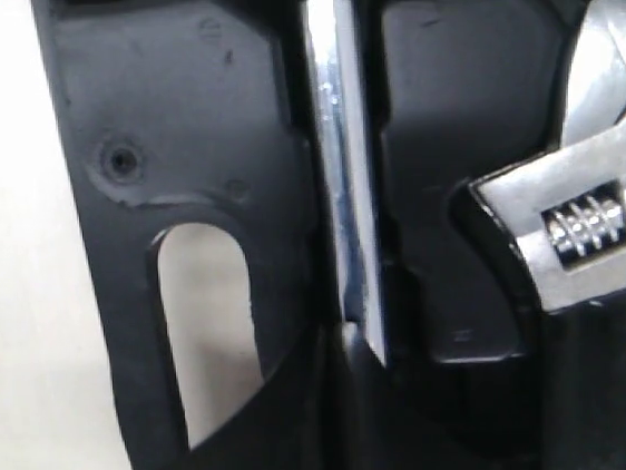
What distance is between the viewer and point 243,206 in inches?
4.53

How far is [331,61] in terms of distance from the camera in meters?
0.110

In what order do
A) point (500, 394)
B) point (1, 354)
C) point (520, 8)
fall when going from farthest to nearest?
point (1, 354), point (500, 394), point (520, 8)

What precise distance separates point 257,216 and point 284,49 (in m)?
0.034

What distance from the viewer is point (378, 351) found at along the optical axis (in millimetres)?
122

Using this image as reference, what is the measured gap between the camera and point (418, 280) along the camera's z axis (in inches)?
4.70

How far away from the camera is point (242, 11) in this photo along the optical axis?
0.352 ft

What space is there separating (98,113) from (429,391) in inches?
3.77

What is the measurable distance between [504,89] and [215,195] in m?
0.062

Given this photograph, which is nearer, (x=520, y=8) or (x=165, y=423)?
(x=520, y=8)

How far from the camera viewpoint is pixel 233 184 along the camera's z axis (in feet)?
0.375

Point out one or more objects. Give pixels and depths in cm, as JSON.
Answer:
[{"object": "chrome shaft", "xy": [336, 180], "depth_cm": 11.5}, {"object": "adjustable wrench", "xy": [583, 203], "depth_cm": 11.0}]

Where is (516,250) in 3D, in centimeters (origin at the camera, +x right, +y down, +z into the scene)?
(4.3, 0.3, 11.6)

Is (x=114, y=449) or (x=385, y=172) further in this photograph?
(x=114, y=449)

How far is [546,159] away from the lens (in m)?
0.108

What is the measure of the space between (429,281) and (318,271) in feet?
0.079

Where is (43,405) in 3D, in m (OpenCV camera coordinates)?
(-0.080, 0.051, 0.166)

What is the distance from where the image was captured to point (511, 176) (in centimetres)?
11.0
